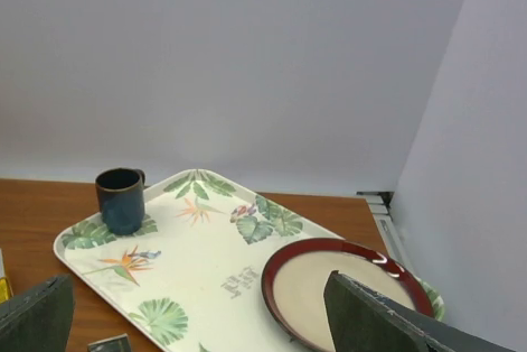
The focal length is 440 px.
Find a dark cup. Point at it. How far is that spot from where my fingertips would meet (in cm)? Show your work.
Where the fingertips would meet: at (198, 283), depth ≈ 14.9 cm
Dark cup: at (120, 186), depth ≈ 63.1 cm
Ahead = object depth - fingertip depth = 63.1 - 14.9 = 48.2 cm
Right of the fingertips ≈ -11.6 cm
Down from the fingertips ≈ -8.0 cm
Straight-line distance = √(ahead² + right² + down²) = √(48.2² + (-11.6)² + (-8.0)²) = 50.2 cm
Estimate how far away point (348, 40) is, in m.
0.63
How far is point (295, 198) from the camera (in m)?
0.73
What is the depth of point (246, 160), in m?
0.75
